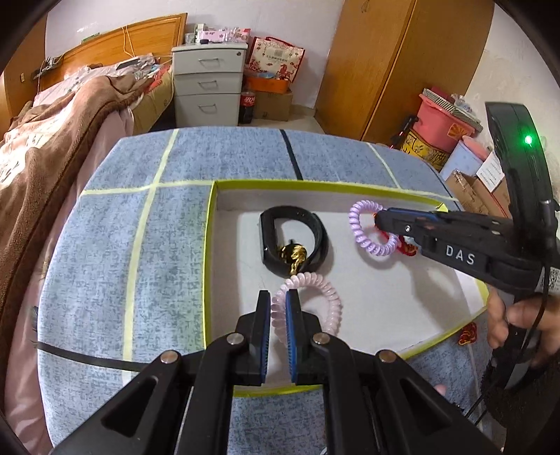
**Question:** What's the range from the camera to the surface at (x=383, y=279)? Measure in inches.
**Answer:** 7 inches.

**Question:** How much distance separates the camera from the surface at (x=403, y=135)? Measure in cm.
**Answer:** 86 centimeters.

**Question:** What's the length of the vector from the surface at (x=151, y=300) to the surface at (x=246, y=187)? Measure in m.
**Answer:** 0.11 meters.

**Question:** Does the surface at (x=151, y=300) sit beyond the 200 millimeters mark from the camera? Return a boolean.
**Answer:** False

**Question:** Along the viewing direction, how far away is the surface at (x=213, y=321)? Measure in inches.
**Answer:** 5 inches.

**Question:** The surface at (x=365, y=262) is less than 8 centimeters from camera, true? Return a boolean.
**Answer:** False

